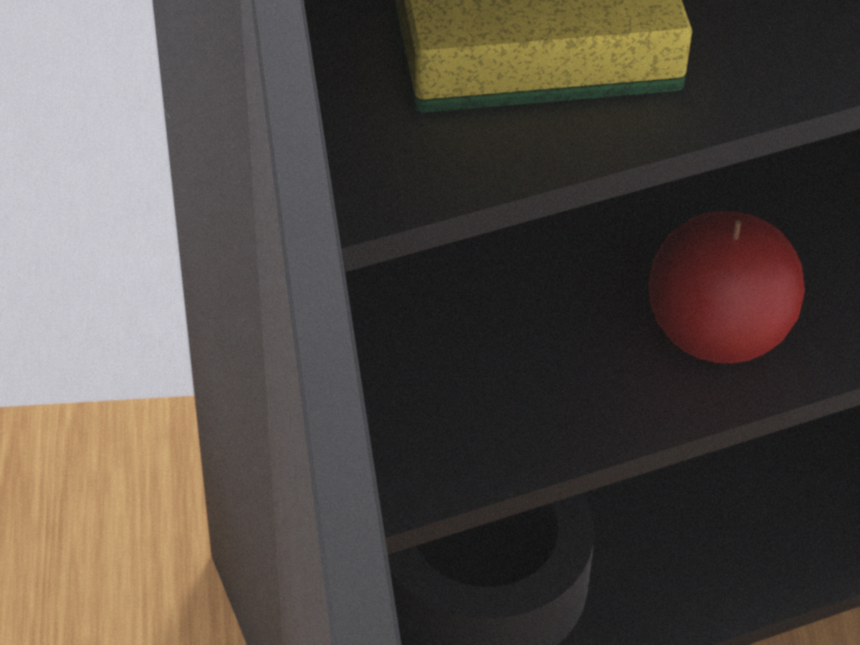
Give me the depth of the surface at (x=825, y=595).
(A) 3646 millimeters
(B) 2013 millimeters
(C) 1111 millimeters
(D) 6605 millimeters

(C) 1111 millimeters

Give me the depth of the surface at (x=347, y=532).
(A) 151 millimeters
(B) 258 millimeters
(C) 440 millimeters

(C) 440 millimeters

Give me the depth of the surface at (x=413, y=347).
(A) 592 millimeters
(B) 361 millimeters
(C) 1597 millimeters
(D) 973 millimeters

(D) 973 millimeters

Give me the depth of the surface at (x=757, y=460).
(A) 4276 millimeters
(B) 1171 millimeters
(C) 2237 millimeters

(B) 1171 millimeters

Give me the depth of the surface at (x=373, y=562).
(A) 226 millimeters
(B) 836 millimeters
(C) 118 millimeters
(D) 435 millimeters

(D) 435 millimeters

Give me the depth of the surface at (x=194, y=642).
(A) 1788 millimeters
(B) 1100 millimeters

(B) 1100 millimeters

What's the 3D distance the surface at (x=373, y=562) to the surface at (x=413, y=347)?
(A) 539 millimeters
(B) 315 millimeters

(A) 539 millimeters

